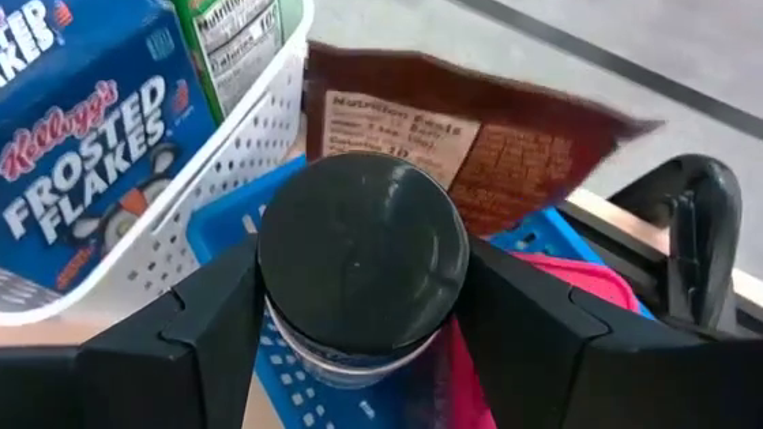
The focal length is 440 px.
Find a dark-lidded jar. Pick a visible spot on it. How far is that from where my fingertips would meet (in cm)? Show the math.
Where the fingertips would meet: pixel (368, 255), depth: about 10.9 cm
Dark-lidded jar: pixel (364, 240), depth: about 8.6 cm
Forward = object depth - fingertip depth = 8.6 - 10.9 = -2.3 cm
Right of the fingertips: about -0.3 cm
Down from the fingertips: about -0.7 cm
Distance = sqrt(forward^2 + right^2 + down^2) = sqrt((-2.3)^2 + (-0.3)^2 + (-0.7)^2) = 2.4 cm
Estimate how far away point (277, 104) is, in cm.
15.8
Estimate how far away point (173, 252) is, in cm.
14.5
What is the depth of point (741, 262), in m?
1.06
